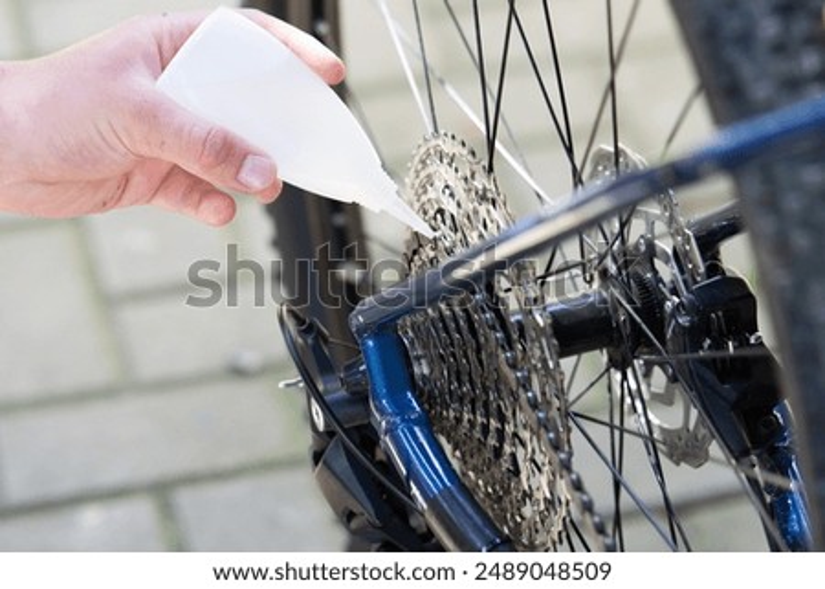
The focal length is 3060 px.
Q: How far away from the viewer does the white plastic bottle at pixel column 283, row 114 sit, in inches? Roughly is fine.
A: The camera is 49in from the white plastic bottle at pixel column 283, row 114.
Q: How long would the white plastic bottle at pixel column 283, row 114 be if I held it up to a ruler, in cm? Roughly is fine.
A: Around 12cm, longest side.
